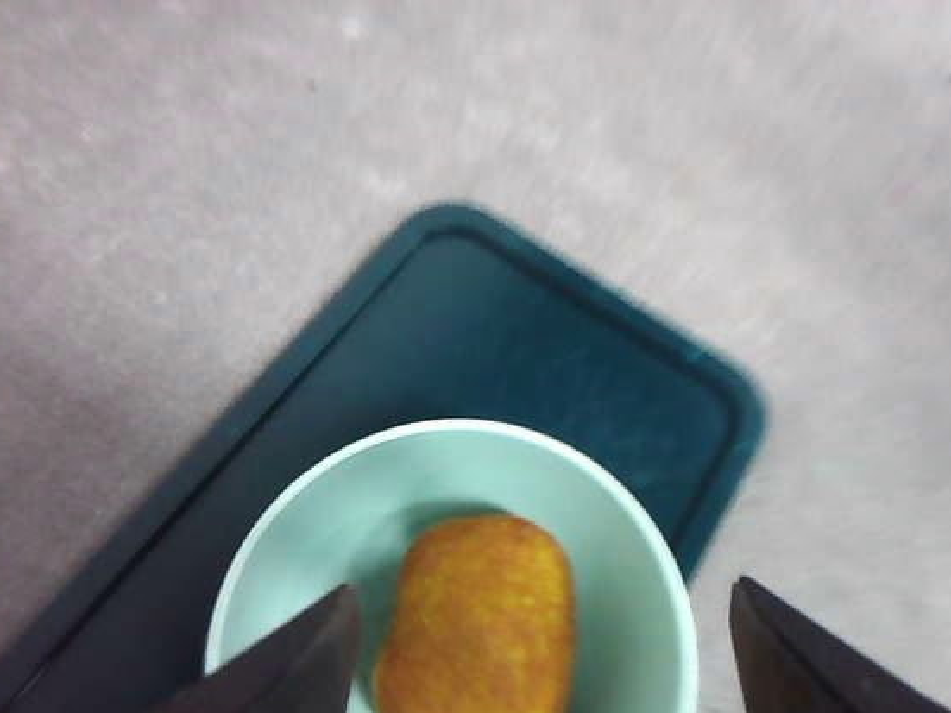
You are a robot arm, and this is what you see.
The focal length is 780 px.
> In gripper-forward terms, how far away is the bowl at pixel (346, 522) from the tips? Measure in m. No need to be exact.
0.10 m
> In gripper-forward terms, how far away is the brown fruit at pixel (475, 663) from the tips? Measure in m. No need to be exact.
0.06 m
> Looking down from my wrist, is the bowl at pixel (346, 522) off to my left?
yes
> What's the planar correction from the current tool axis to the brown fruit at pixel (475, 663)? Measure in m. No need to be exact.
left by 0.02 m, down by 0.06 m
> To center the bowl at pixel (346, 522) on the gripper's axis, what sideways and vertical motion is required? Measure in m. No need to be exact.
left by 0.06 m, down by 0.04 m
